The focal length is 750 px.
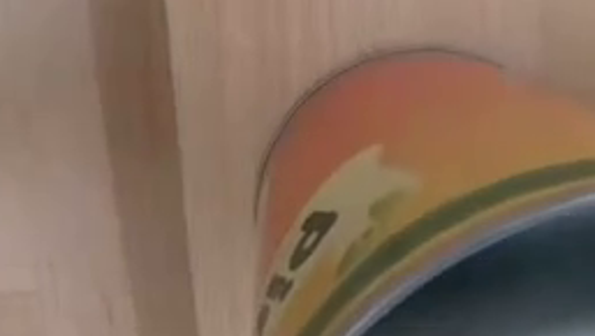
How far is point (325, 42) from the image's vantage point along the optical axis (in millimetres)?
146

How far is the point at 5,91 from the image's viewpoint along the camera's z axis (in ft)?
0.615

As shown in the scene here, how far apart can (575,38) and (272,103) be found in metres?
0.063

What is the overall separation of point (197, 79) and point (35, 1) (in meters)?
0.058

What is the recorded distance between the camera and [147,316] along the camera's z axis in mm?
204

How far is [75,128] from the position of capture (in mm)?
191

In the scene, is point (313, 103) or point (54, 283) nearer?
point (313, 103)

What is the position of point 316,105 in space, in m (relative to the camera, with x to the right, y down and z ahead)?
(0.004, -0.011, 0.139)

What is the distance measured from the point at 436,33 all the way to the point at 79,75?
0.280 feet

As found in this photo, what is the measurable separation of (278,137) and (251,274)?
0.092 feet

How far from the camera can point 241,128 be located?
0.147 m

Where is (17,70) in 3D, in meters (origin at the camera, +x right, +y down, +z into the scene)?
(-0.060, -0.020, 0.186)

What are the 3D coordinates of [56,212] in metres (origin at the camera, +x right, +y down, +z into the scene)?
(-0.056, 0.011, 0.195)

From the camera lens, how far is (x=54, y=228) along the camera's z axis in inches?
7.71

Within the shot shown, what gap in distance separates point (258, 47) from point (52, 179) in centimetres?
7.4

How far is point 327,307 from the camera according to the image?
72 mm

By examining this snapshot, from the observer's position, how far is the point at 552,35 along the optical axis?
15.1cm

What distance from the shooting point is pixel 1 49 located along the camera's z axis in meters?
0.185
